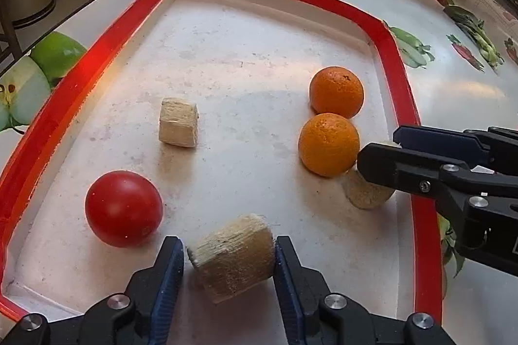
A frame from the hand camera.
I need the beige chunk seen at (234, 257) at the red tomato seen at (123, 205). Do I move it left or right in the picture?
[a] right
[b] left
[b] left
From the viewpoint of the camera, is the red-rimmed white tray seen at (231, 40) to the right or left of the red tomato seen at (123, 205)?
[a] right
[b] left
[a] right
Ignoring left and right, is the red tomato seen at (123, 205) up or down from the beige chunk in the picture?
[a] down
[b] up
[b] up
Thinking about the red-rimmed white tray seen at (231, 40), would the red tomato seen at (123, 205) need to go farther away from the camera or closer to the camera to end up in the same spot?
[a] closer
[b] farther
[b] farther
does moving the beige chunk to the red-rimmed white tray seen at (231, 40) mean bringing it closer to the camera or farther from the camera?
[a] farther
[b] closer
[a] farther
